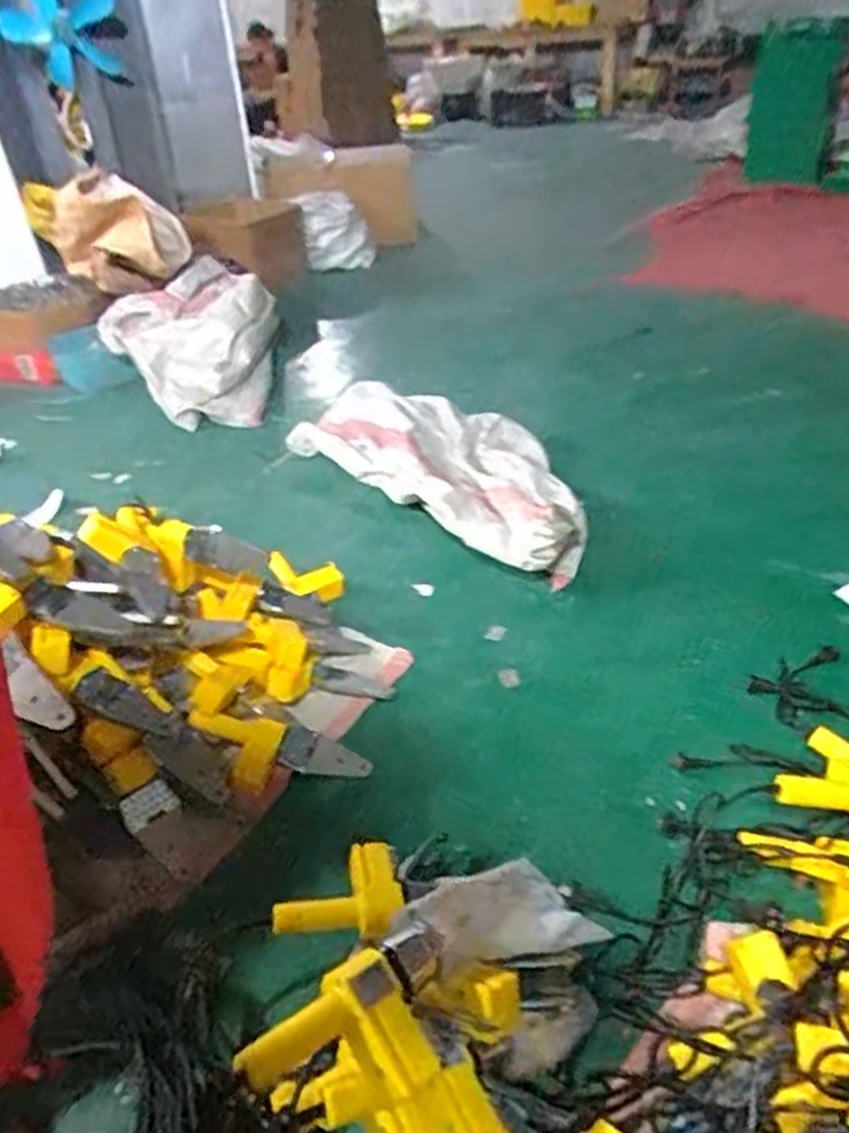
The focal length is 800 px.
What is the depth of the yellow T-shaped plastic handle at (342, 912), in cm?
98.3
